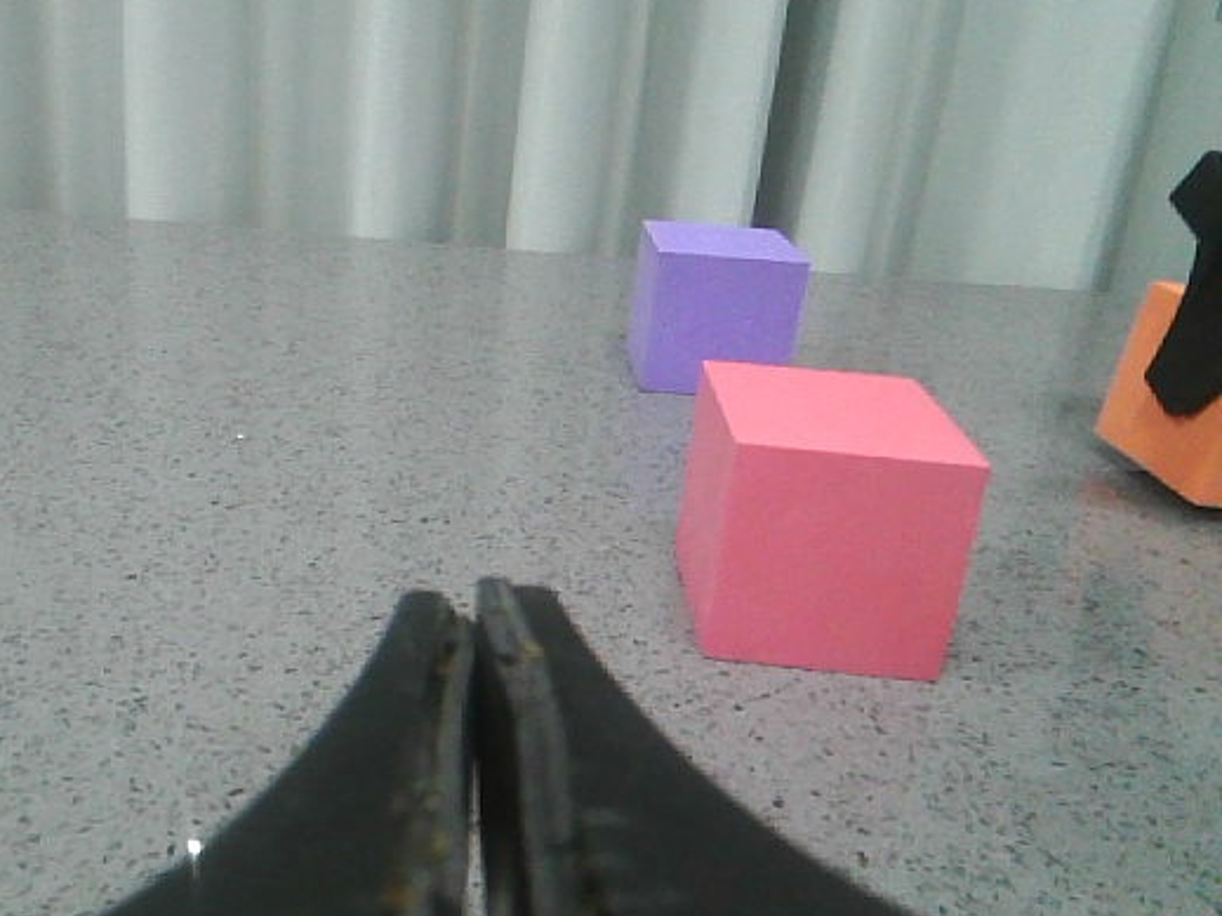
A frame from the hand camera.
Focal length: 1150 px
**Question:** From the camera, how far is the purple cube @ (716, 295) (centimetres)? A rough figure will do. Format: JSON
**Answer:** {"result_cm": 47}

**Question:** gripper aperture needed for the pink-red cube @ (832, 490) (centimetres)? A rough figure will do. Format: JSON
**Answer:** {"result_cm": 8}

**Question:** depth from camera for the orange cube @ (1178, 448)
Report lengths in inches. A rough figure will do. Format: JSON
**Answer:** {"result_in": 16}

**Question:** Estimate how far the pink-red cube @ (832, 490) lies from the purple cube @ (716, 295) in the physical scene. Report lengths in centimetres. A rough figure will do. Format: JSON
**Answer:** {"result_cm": 20}

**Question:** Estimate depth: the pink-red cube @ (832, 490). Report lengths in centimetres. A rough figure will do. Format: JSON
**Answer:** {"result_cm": 28}

